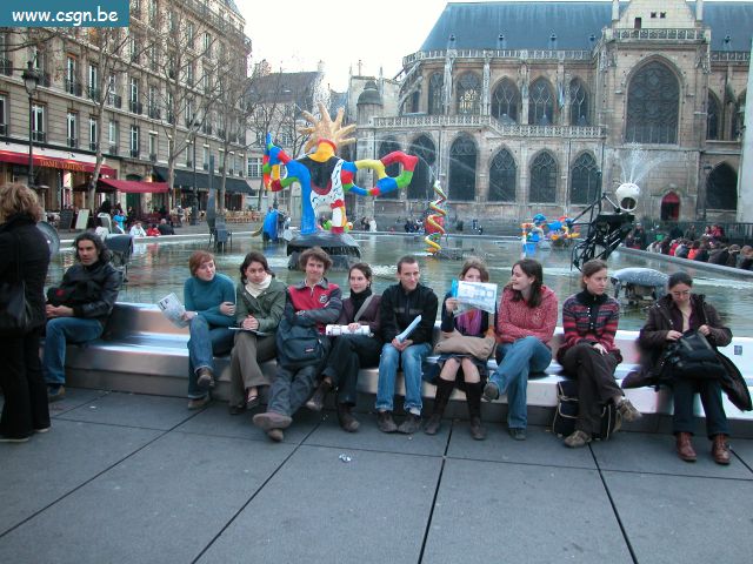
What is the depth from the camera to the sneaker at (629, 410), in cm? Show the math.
Opposite edges: (618, 398), (636, 420)
Actual size across the line of sight ~ 19.6 cm
Apparent size = sqrt((636 - 618)**2 + (420 - 398)**2) = 28 px
Focal length ~ 610 px
Depth = focal length * actual size / apparent size = 610 * 19.6 / 28 = 427.0 cm
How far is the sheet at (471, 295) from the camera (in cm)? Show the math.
Opposite edges: (450, 294), (497, 299)
Actual size across the line of sight ~ 33.9 cm
Apparent size = sqrt((497 - 450)**2 + (299 - 294)**2) = 47 px
Depth = focal length * actual size / apparent size = 610 * 33.9 / 47 = 440.0 cm
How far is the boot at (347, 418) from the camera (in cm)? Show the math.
Opposite edges: (342, 403), (353, 432)
Actual size across the line of sight ~ 23.3 cm
Apparent size = sqrt((353 - 342)**2 + (432 - 403)**2) = 31 px
Depth = focal length * actual size / apparent size = 610 * 23.3 / 31 = 458.5 cm
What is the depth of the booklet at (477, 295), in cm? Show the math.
Opposite edges: (450, 294), (497, 299)
Actual size across the line of sight ~ 33.9 cm
Apparent size = sqrt((497 - 450)**2 + (299 - 294)**2) = 47 px
Depth = focal length * actual size / apparent size = 610 * 33.9 / 47 = 440.0 cm
